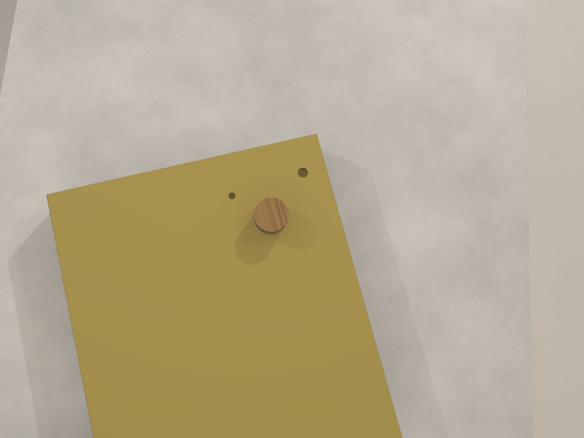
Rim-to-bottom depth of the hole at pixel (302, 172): 0.6 centimetres
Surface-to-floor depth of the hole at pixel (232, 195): 0.5 centimetres
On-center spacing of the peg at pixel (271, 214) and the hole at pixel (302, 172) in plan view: 3.7 centimetres
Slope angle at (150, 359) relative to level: 0 deg
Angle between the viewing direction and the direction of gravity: 12 deg
